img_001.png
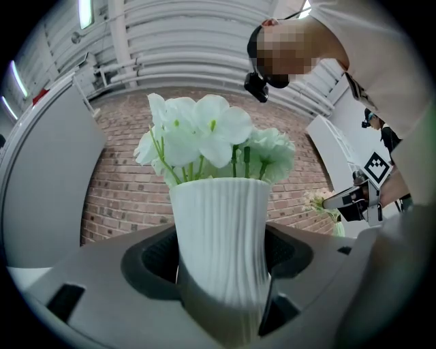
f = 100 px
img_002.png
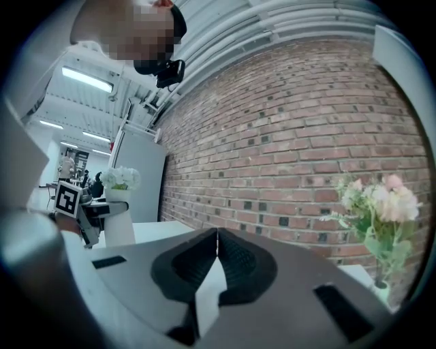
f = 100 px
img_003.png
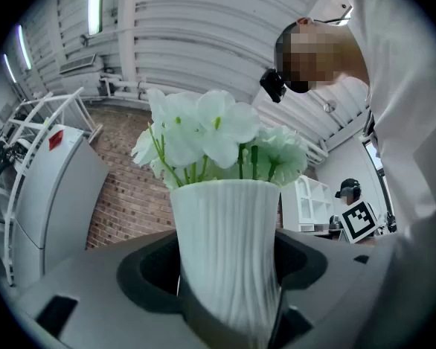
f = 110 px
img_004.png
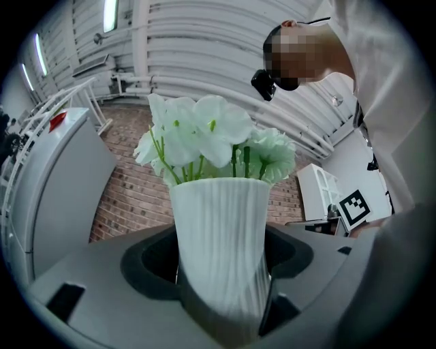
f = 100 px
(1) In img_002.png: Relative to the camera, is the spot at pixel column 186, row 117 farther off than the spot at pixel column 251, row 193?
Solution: Yes
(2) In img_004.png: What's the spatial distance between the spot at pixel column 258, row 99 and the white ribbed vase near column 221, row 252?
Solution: The vector from the spot at pixel column 258, row 99 to the white ribbed vase near column 221, row 252 has a length of 75.5 inches.
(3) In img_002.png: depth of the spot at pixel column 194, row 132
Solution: From where the picture was taken, the spot at pixel column 194, row 132 is about 37.2 inches away.
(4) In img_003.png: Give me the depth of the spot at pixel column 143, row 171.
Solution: The camera's distance to the spot at pixel column 143, row 171 comes out to 43.2 inches.
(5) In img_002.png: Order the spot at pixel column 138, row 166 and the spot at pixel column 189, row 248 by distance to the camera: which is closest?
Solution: Between the spot at pixel column 138, row 166 and the spot at pixel column 189, row 248, the lens is nearest to the spot at pixel column 189, row 248.
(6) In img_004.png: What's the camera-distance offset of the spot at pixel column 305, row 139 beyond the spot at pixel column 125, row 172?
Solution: Subtracting the depth of the spot at pixel column 125, row 172 from that of the spot at pixel column 305, row 139 gives 27.4 inches.
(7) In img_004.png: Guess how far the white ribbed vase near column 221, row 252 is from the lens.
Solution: The estimated depth of the white ribbed vase near column 221, row 252 from the camera is 2.1 inches.
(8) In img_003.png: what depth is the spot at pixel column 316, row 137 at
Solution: The camera sees the spot at pixel column 316, row 137 at a depth of 70.9 inches.
